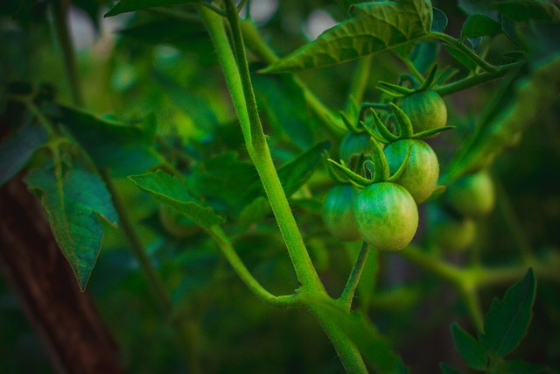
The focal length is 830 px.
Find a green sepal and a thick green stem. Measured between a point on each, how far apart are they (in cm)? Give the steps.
Green sepal: pixel (430, 132), depth ≈ 33.2 cm
Thick green stem: pixel (259, 140), depth ≈ 34.2 cm
Offset across the image ≈ 6.9 cm
Depth offset = 34.2 - 33.2 = 1.0 cm
Total distance = √(offset across the image² + depth offset²) = √(6.9² + 1.0²) = 7.0 cm
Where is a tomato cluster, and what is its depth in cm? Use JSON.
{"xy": [386, 175], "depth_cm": 32.9}
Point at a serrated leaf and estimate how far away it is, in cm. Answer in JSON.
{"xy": [74, 214], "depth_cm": 37.1}
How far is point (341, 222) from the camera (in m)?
0.364
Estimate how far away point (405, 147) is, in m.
0.334
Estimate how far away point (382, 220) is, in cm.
32.0
